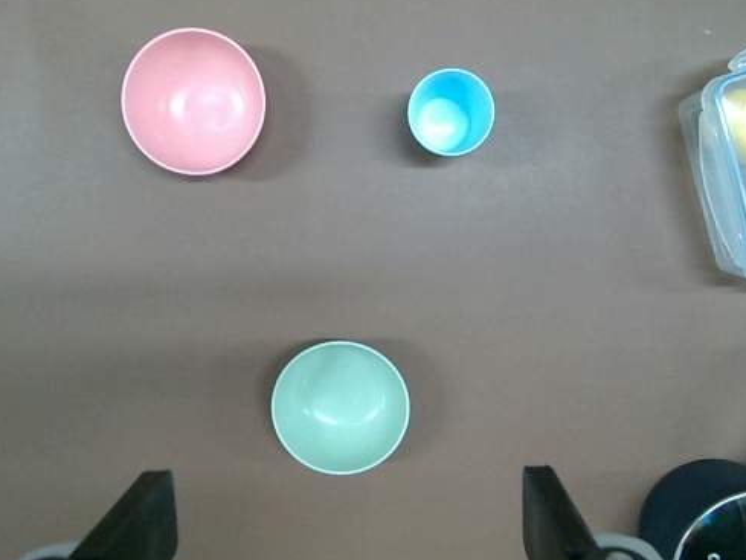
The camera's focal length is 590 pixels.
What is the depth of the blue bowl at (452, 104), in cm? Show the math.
Actual size ≈ 8.4 cm
Edges: (450, 69), (450, 154)
Apparent size = 154 − 69 = 85 px
Depth = focal length × actual size ÷ apparent size = 590 × 8.4 ÷ 85 = 58.3 cm
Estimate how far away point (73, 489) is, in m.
0.636
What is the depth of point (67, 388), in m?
0.626
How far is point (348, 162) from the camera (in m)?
0.607
